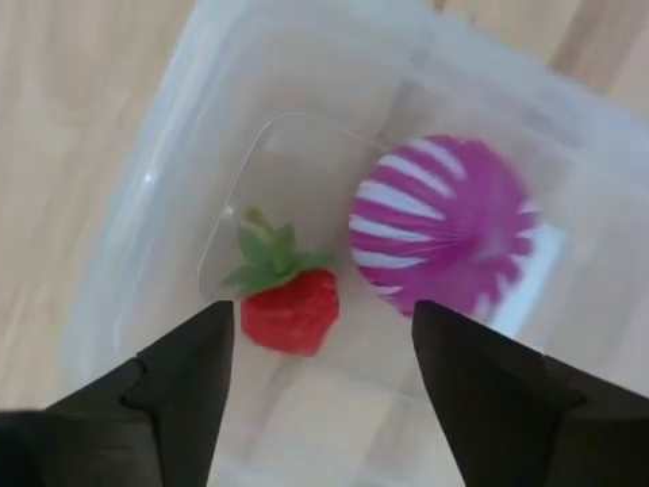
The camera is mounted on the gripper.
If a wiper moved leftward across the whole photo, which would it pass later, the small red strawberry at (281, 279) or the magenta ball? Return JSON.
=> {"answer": "the small red strawberry"}
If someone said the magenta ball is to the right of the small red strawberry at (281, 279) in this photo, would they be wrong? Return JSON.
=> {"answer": "no"}
